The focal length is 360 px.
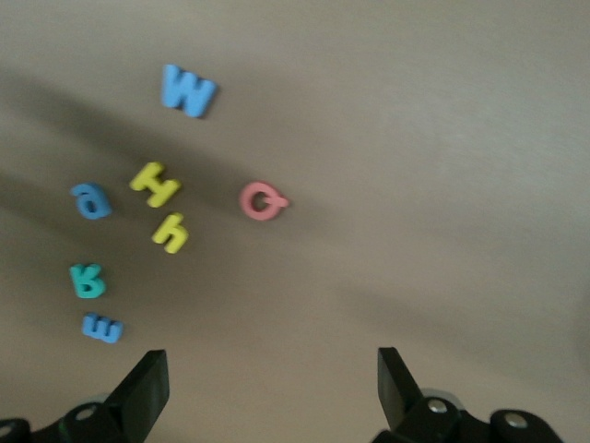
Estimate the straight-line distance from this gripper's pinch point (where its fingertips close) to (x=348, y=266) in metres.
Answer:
0.168

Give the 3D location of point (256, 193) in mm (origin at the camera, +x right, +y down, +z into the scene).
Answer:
(-34, -25, 304)

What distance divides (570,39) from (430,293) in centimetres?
21.8

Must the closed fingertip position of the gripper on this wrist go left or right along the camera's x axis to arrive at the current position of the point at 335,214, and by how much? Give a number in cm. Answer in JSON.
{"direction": "right", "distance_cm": 4.4}

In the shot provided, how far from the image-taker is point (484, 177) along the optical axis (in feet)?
0.935

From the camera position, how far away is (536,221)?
292 mm

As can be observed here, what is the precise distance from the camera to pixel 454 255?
30.8 centimetres

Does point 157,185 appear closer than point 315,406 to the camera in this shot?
Yes

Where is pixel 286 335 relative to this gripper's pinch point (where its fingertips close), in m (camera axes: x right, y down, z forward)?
(0.000, 0.051, 0.187)

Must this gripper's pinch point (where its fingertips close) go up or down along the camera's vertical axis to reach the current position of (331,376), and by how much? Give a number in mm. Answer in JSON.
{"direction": "down", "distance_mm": 96}

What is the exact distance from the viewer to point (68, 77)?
0.953ft

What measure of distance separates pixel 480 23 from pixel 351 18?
0.300 ft

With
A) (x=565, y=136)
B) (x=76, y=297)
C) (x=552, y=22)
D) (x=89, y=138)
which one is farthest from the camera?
(x=76, y=297)

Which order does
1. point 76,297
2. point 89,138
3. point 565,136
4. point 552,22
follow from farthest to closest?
point 76,297 > point 89,138 > point 565,136 > point 552,22

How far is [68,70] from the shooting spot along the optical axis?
0.289 metres

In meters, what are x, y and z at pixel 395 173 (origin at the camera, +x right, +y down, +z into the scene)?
(0.081, -0.040, 0.291)

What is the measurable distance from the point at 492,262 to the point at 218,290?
0.815ft

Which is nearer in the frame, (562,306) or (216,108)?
(216,108)

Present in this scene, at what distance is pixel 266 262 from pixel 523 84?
24.8 centimetres

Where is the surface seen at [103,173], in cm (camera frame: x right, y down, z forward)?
(-17.1, -4.4, 31.4)

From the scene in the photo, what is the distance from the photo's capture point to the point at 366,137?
0.284m

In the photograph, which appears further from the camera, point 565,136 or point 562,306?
point 562,306

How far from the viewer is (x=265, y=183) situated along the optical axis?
11.94 inches

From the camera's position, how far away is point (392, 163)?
11.36 inches

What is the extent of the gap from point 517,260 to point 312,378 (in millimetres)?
224

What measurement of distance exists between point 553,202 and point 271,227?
0.233 meters

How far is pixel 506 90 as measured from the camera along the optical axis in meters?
0.264
